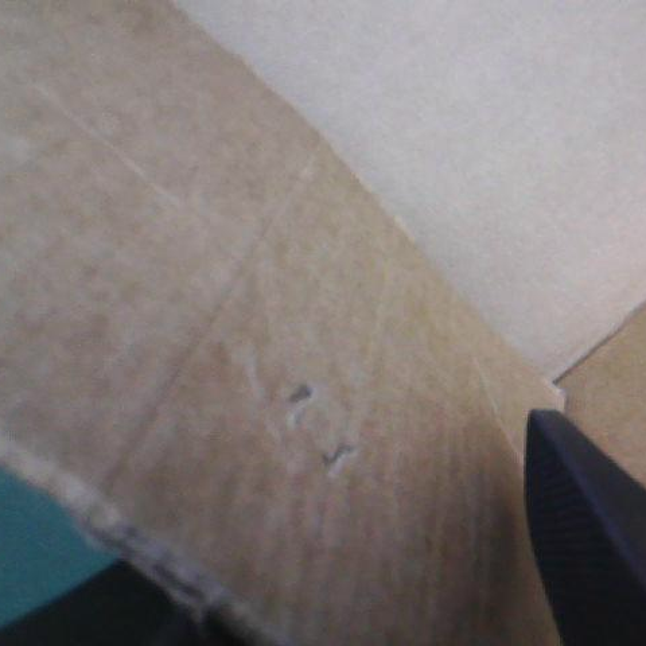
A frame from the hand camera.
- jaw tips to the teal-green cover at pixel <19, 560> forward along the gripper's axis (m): 0.053
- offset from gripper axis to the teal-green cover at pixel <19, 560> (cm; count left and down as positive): (+11.3, +6.9)
